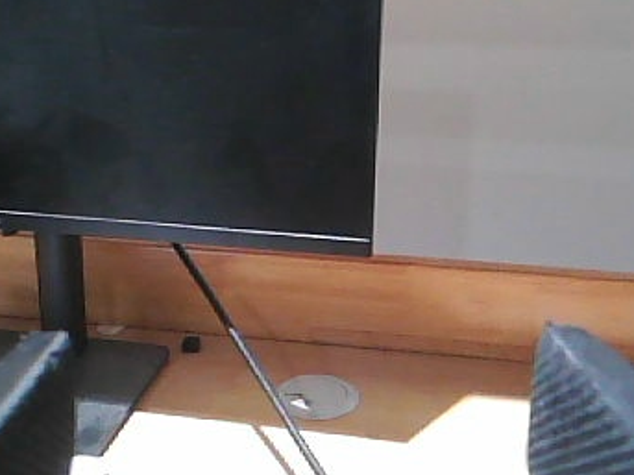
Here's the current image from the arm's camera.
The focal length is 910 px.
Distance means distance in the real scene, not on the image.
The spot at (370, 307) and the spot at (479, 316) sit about 9.5 centimetres from each other.
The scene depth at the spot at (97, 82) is 60.0 centimetres.
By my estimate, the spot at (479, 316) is 80.8 centimetres from the camera.
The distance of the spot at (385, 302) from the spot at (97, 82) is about 33.9 centimetres.
